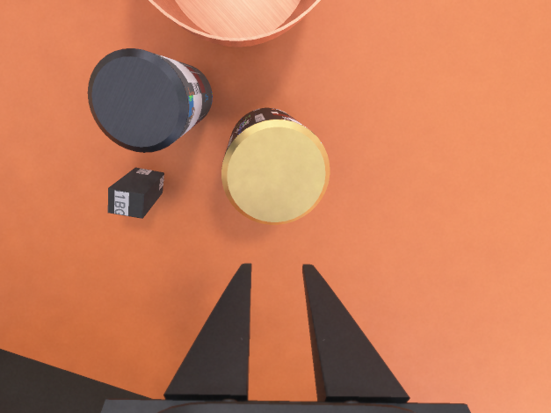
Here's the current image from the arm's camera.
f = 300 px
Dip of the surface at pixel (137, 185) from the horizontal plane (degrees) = 90
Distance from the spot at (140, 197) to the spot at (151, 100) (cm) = 11
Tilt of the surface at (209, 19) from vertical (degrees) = 90
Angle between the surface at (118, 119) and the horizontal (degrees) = 0
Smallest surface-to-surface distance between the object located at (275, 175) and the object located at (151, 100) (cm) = 3
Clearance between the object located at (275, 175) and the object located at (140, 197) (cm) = 7
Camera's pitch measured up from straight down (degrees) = 23
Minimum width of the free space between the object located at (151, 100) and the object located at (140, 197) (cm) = 5
